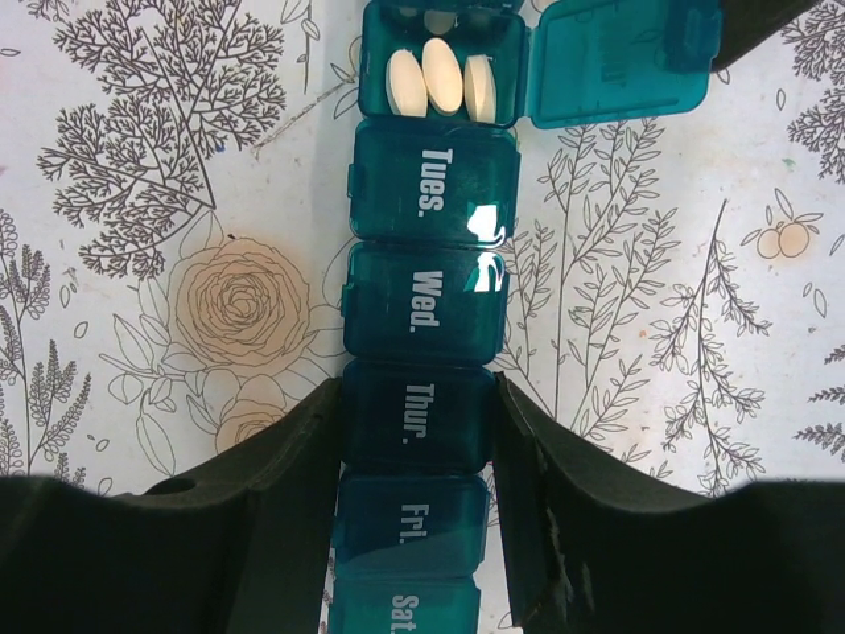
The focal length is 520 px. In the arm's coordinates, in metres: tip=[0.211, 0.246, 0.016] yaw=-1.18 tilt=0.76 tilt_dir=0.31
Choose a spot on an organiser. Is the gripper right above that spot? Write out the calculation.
Organiser: at (425, 304)
Where the gripper would land: (418, 389)
Error right in the picture ~ 0.001 m
Error up in the picture ~ 0.026 m
Picture right, in the arm's axes = (cos(yaw), sin(yaw)) = (cos(-1.18), sin(-1.18)) = (0.381, -0.925)
Picture up, in the arm's axes = (-sin(yaw), cos(yaw)) = (0.925, 0.381)
Move = error right * picture right + error up * picture up = 0.001 * (0.381, -0.925) + 0.026 * (0.925, 0.381) = (0.024, 0.009) m
Target = tip + move = (0.211, 0.246) + (0.024, 0.009) = (0.235, 0.255) m
Distance to move = sqrt(0.024**2 + 0.009**2) = 0.026 m
Lined up (within 0.02 m)? 0.026 >= 0.02, so no
